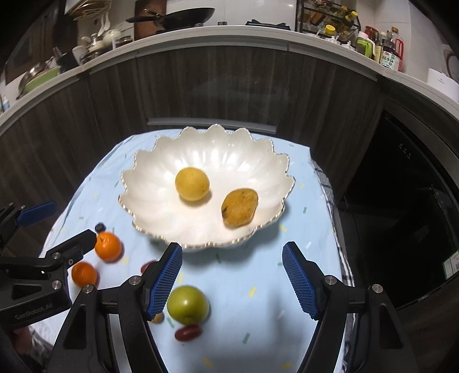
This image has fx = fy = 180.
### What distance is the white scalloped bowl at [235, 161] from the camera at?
about 14.2 in

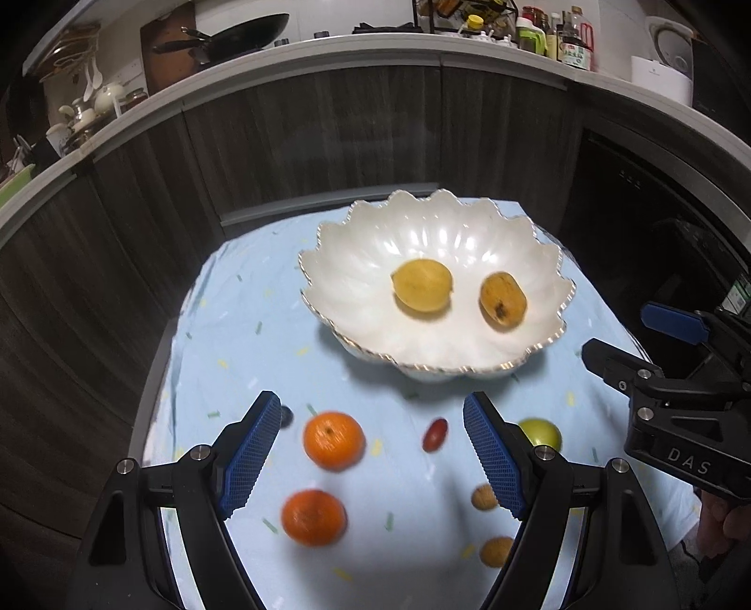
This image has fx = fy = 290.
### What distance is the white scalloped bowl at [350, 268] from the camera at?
about 13.3 in

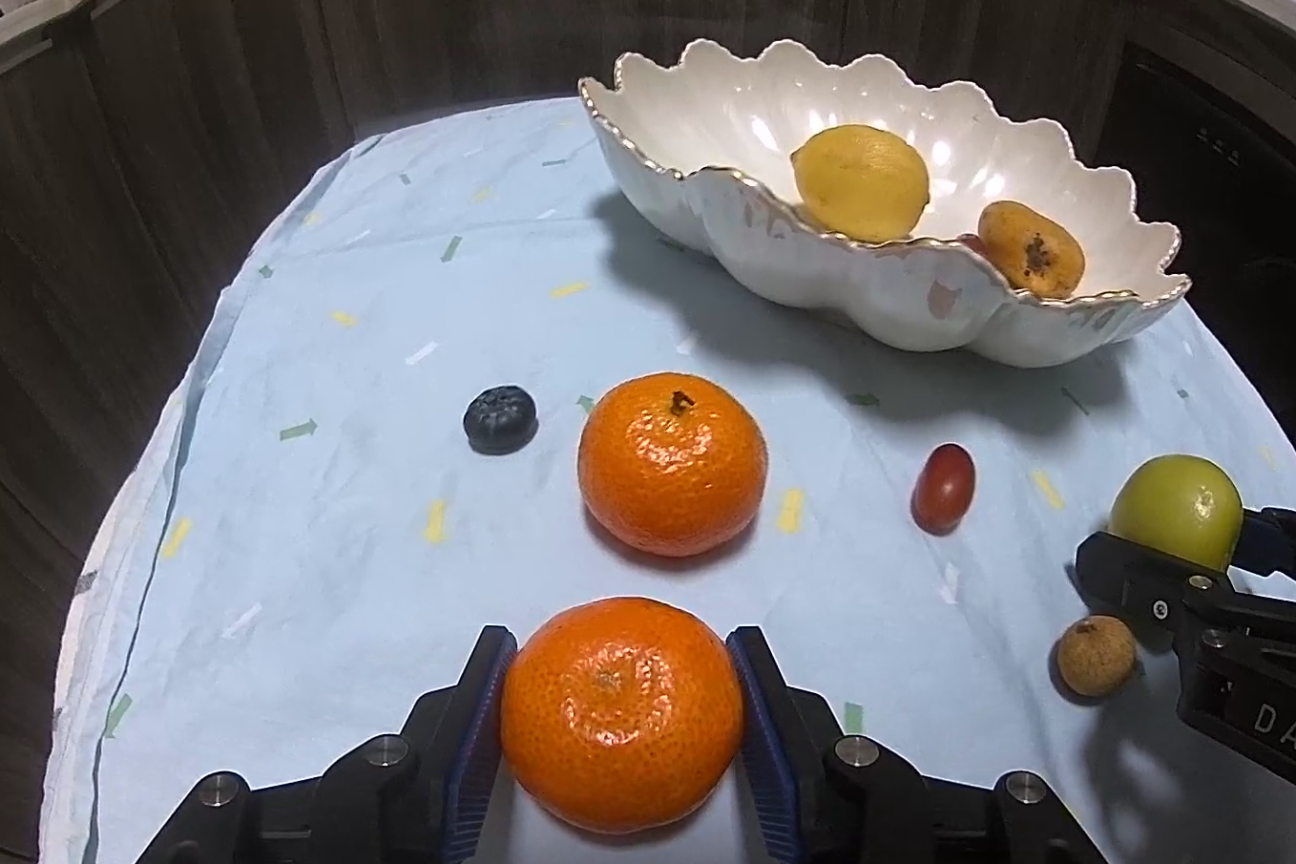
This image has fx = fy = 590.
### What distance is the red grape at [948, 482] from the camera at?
about 5.7 in

